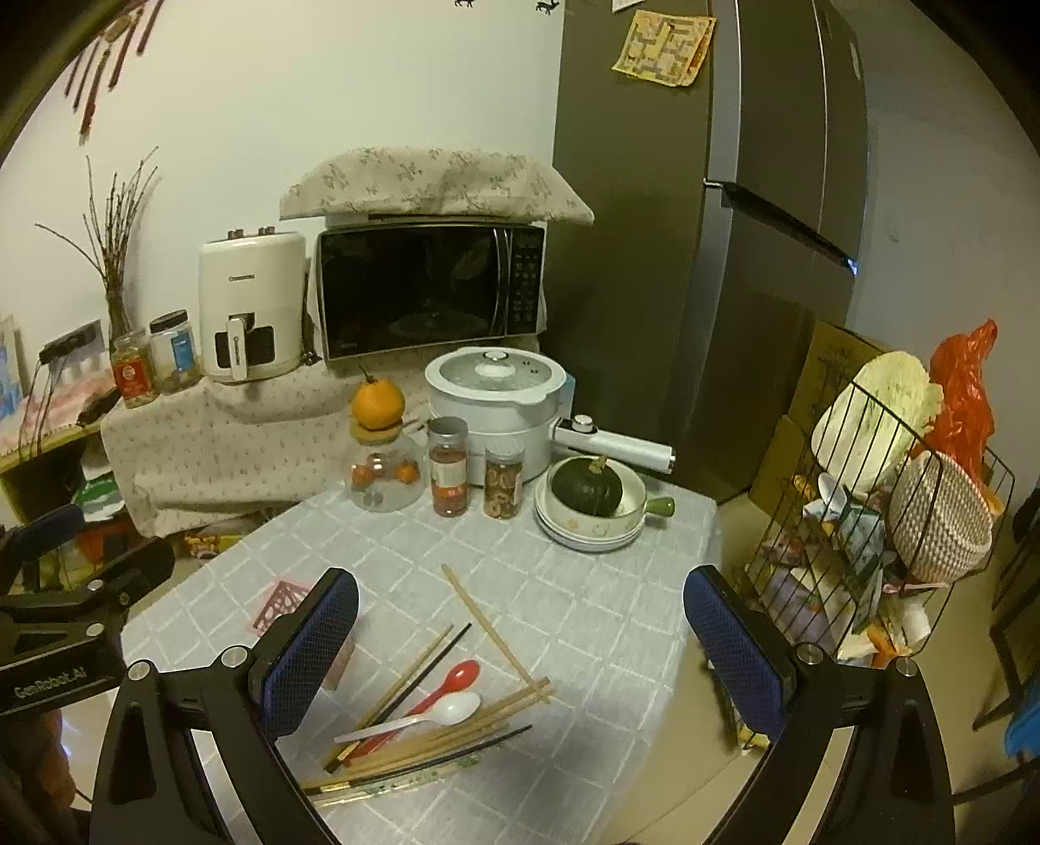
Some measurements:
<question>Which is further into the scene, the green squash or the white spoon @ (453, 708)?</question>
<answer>Probably the green squash.</answer>
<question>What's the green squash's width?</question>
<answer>It measures about 9.9 cm.</answer>
